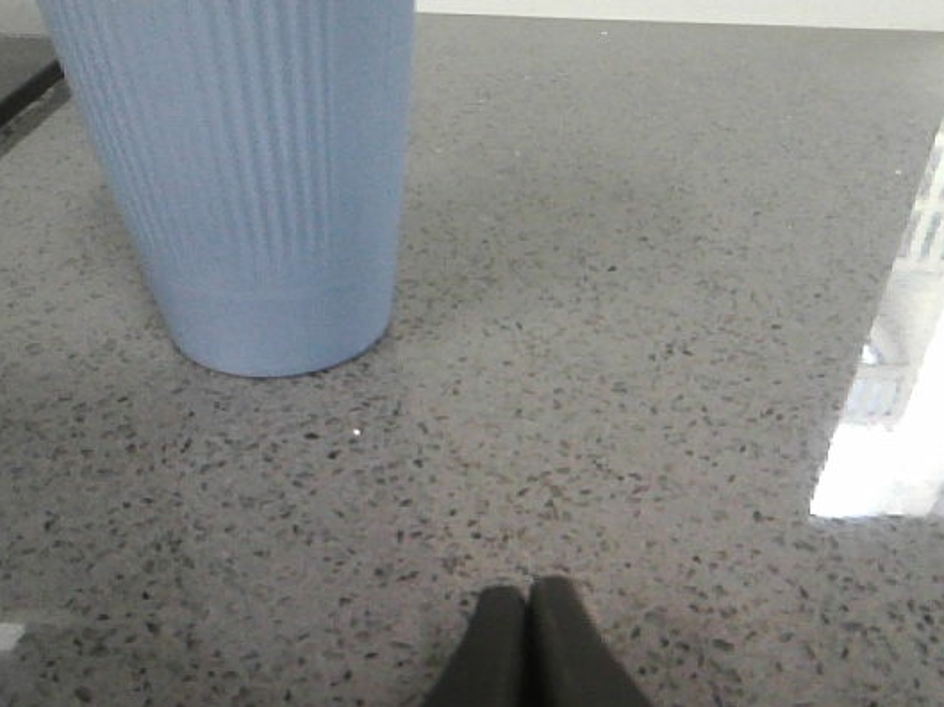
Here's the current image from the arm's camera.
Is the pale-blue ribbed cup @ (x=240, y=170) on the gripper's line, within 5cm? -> No
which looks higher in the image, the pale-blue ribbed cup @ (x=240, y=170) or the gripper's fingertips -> The pale-blue ribbed cup @ (x=240, y=170)
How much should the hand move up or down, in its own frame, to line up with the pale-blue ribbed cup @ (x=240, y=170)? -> 5.4cm up
